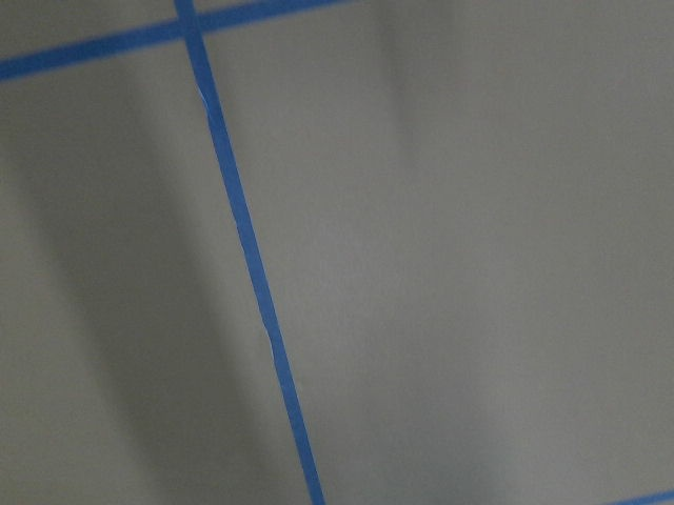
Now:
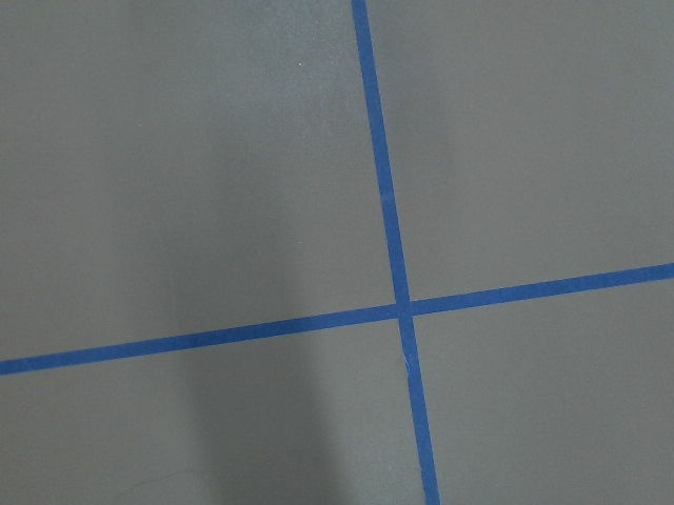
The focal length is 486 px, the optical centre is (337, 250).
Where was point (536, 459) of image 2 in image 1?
[374, 253]
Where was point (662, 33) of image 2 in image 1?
out of view
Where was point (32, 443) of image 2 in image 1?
out of view
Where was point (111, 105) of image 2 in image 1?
out of view
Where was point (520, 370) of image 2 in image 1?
[355, 160]
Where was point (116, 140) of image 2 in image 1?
out of view
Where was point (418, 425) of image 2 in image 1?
[247, 226]
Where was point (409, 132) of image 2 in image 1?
out of view
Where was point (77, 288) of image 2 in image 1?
out of view
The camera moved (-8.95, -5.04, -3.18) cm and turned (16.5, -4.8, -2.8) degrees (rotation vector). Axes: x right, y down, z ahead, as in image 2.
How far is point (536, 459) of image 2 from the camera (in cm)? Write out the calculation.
Match in image 1: (374, 253)
Lens distortion: small
With the camera's turn undone = (374, 253) rotated by (-16.5, 4.8, 2.8) degrees = (414, 401)
Shift in x = 414 - 536 = -122 px
Pixels from centre = 414 - 337 = 77 px
Depth = (focal length × move right - pixels from centre × move ahead) / shift = (486 × (-8.95) - 77 × (-3.18)) / (-122) = (-4349.7 - (-244.86)) / (-122) = -4104.84 / (-122) = 33.6 cm
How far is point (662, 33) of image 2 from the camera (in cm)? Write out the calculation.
Match in image 1: out of view, so can't triangulate
Estimated depth ≈ 33.4 cm
